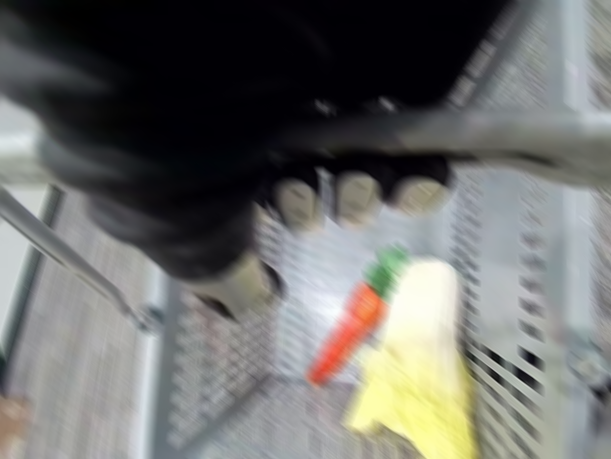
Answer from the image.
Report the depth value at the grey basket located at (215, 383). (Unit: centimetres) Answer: Depth: 25.4 centimetres.
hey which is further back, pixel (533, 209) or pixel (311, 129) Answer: Pixel (533, 209) is further.
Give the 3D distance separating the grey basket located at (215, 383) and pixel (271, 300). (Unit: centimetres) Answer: About 18.4 centimetres apart.
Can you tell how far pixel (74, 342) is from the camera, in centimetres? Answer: Approximately 105.7 centimetres.
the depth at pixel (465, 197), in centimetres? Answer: Depth: 29.3 centimetres.
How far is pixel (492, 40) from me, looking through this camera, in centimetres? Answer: Looks like 21.1 centimetres.
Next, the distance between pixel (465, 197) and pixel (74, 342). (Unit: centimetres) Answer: I'd say 132.4 centimetres.
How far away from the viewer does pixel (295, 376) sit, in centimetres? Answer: The camera is 34.9 centimetres from pixel (295, 376).
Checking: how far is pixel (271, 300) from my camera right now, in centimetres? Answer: The depth is 11.4 centimetres.
